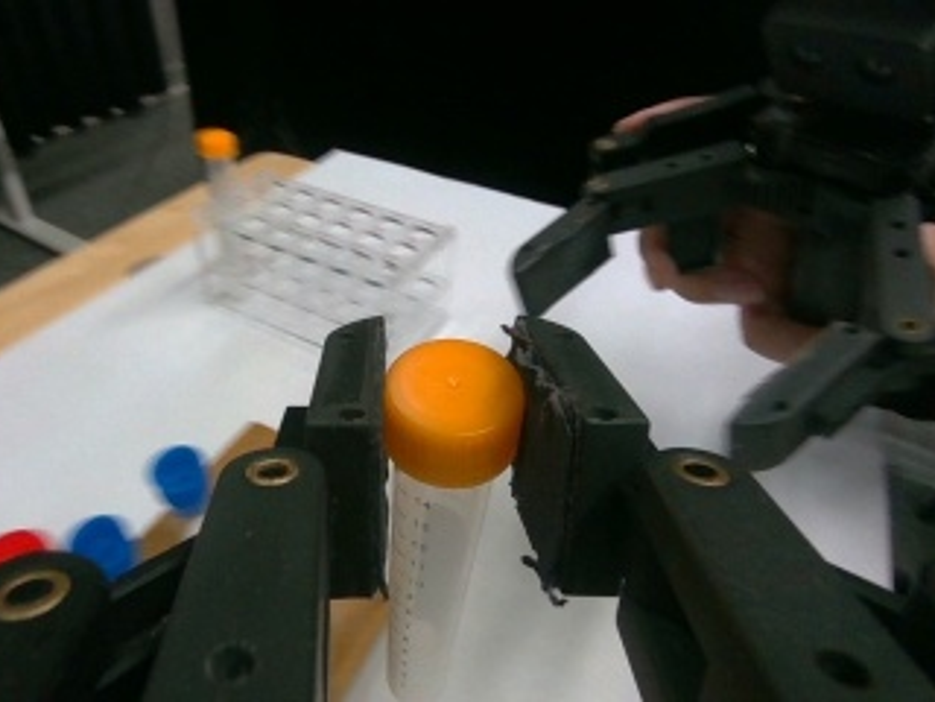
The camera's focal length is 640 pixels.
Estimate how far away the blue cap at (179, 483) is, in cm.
17.9
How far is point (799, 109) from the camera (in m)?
0.199
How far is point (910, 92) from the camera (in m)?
0.170
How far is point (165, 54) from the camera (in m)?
2.528
